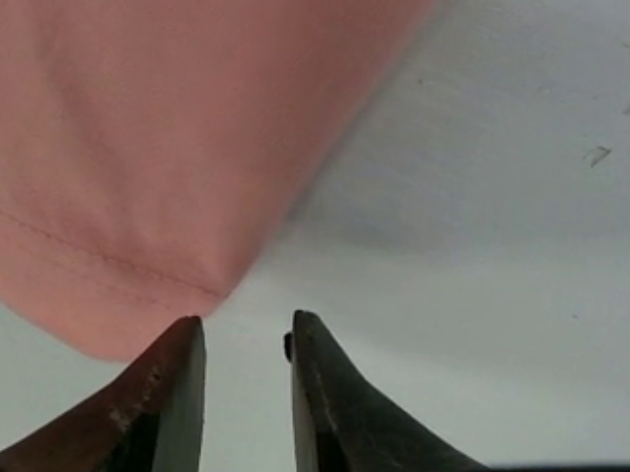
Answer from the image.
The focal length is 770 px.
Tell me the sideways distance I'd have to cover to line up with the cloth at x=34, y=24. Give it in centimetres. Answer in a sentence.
With respect to the gripper tips, the lateral displacement of the cloth at x=34, y=24 is 3.5 cm to the left.
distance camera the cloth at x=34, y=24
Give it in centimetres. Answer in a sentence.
In camera coordinates, the cloth at x=34, y=24 has a depth of 12.8 cm.
